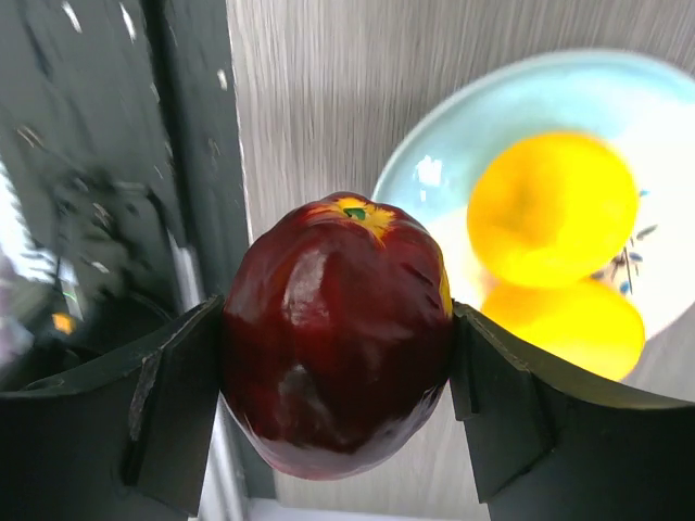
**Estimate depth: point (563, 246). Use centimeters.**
19.1

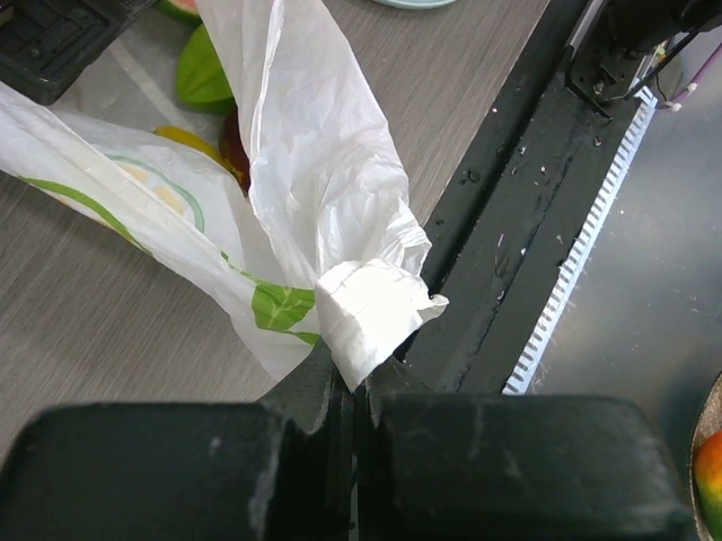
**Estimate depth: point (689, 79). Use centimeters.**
50.7

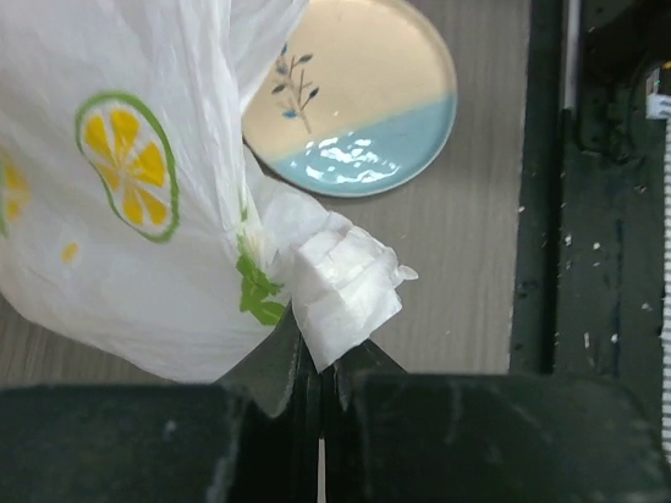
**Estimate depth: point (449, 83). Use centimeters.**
44.9

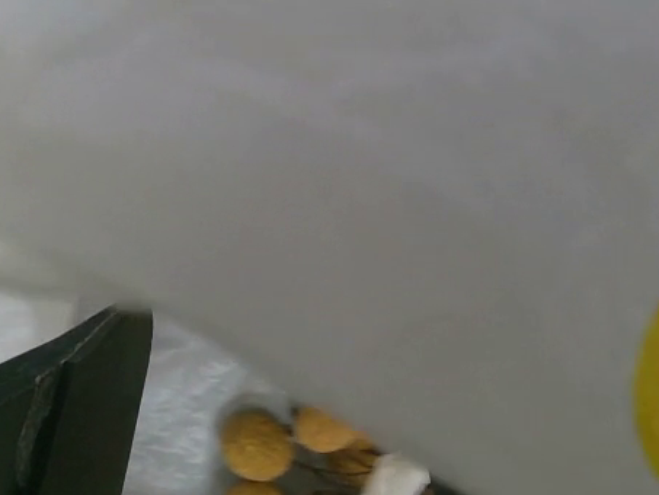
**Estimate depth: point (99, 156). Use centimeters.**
15.0

